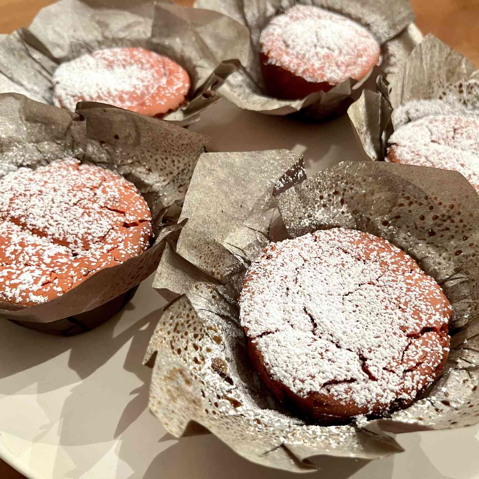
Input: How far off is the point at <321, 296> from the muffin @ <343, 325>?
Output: ~1.3 cm
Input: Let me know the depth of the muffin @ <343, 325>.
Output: ~23.8 cm
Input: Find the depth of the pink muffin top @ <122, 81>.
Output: ~32.9 cm
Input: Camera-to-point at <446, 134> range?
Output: ~31.1 cm
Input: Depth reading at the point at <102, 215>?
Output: ~27.0 cm
